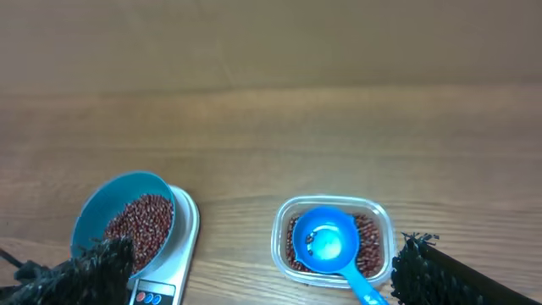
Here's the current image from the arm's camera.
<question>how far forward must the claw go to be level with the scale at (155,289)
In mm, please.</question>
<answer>Approx. 227 mm.</answer>
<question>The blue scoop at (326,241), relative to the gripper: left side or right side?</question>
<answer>Right.</answer>
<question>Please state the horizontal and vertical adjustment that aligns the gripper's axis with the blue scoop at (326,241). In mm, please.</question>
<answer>83 mm to the right; 217 mm down.</answer>
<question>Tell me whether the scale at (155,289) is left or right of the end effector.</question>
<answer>Left.</answer>
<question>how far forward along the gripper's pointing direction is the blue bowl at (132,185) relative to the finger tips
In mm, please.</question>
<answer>Approx. 320 mm.</answer>
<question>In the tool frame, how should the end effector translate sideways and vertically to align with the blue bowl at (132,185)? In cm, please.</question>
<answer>23.1 cm to the left; 17.1 cm down.</answer>
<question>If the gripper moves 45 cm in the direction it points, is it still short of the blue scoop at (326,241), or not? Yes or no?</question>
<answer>No.</answer>
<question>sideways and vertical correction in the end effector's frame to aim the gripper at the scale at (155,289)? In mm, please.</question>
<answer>180 mm to the left; 304 mm down.</answer>
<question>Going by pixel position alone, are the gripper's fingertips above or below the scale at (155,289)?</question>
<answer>Above.</answer>
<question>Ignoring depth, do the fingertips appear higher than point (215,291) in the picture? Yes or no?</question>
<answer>Yes.</answer>
